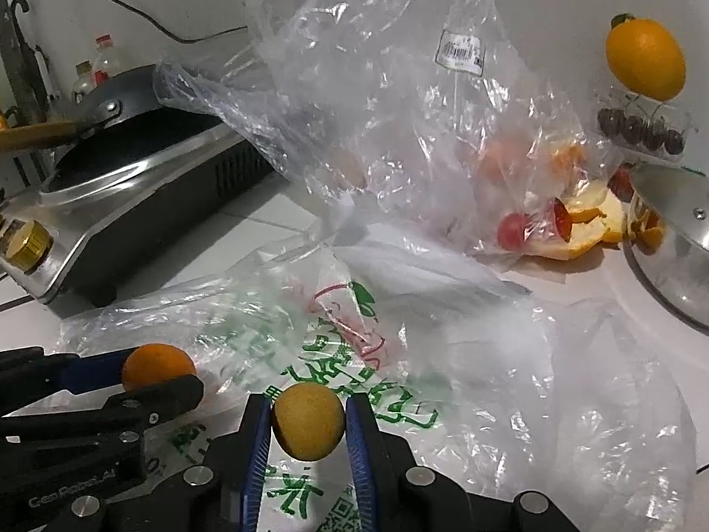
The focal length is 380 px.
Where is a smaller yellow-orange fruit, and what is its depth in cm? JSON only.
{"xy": [308, 420], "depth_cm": 11.4}
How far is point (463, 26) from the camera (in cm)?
19.2
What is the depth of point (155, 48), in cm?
57.4
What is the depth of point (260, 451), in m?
0.098
